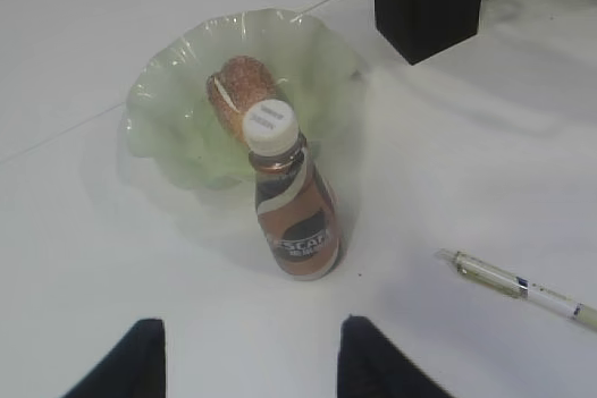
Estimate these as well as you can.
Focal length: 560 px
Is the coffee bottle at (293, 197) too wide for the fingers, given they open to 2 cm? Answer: yes
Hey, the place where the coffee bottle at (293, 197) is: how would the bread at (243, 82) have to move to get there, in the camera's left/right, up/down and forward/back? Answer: right by 3.2 cm, down by 10.6 cm, back by 13.3 cm
